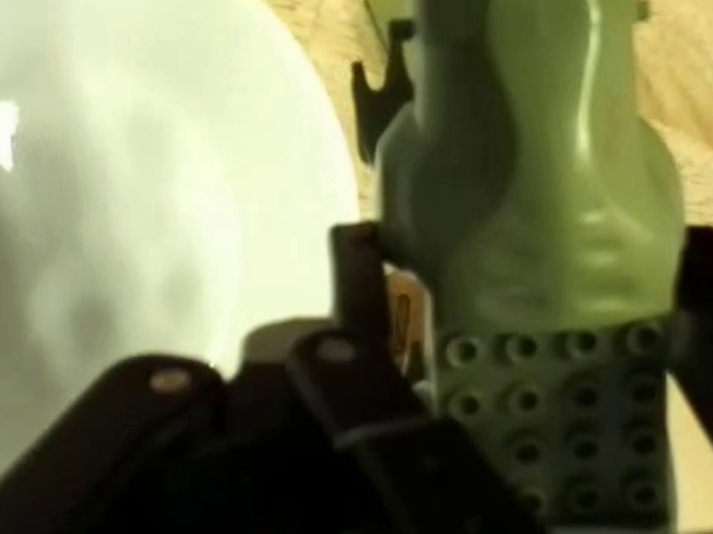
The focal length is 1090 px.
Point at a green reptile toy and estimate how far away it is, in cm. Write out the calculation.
Pixel: (523, 164)
Endpoints: (378, 204), (662, 143)
Span in the image = √((662 - 378)² + (204 - 143)²) = 290 px
Real span ≈ 4.0 cm
Distance = focal length · real span / span in the image = 1090 · 4.0 / 290 = 15.0 cm
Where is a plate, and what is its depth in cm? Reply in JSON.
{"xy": [14, 189], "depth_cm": 26.6}
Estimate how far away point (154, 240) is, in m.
0.289
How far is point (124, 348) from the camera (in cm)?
28.6
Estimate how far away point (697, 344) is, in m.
0.152
